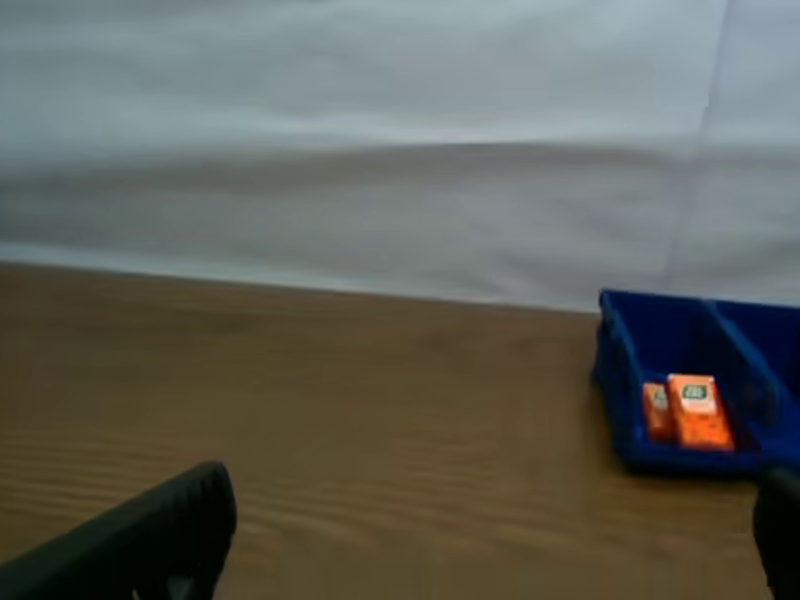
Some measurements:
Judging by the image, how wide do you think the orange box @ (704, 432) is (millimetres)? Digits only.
38
